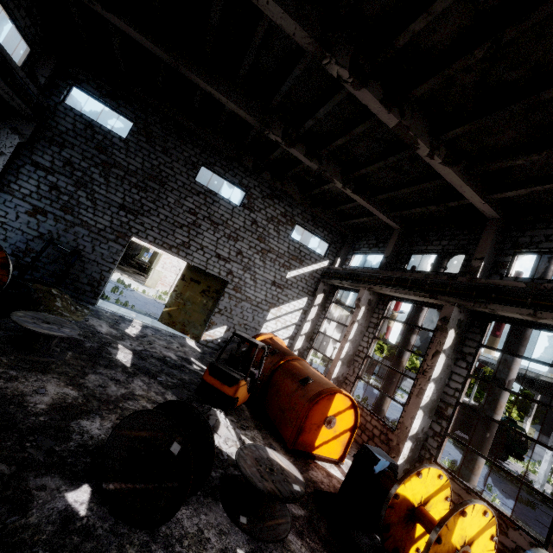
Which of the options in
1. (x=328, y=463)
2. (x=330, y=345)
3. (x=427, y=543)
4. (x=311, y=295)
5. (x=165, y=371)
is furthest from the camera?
(x=330, y=345)

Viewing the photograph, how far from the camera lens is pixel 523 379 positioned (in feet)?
95.3

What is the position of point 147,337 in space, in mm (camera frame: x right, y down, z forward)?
(-5902, 2783, 12633)

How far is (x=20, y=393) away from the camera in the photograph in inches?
220

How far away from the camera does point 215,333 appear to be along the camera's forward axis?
626 inches

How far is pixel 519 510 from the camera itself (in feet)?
46.8

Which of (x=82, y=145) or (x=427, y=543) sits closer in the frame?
(x=427, y=543)

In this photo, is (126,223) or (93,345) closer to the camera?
(93,345)

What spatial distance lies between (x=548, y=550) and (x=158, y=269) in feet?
108

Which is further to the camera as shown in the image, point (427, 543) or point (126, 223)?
point (126, 223)

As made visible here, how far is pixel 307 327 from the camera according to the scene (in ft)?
57.8

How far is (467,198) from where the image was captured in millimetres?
9883

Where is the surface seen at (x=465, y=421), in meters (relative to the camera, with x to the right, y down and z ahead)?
(19.58, 15.01, 28.67)

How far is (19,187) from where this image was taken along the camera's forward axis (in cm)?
1218

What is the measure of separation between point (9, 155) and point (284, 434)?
15625 millimetres

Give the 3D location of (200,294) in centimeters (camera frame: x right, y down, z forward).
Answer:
(-450, 104, 1627)

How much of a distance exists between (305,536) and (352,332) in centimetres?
918

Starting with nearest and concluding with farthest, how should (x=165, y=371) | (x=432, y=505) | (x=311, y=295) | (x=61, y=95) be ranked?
(x=432, y=505) < (x=165, y=371) < (x=61, y=95) < (x=311, y=295)

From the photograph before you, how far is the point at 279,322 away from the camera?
17.3 metres

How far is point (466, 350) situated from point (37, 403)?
1204 cm

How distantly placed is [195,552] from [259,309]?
12847 mm

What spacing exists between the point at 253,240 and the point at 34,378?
11711mm

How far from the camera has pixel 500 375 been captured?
9.24 meters
